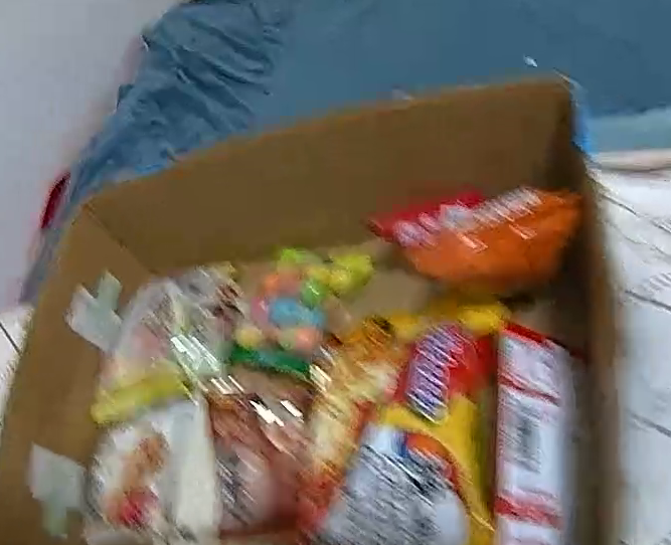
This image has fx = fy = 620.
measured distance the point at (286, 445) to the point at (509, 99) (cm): 21.4
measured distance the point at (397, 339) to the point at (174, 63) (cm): 114.1
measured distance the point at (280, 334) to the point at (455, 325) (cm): 10.9
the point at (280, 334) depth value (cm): 37.3
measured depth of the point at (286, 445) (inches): 12.7
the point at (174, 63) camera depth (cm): 127.6
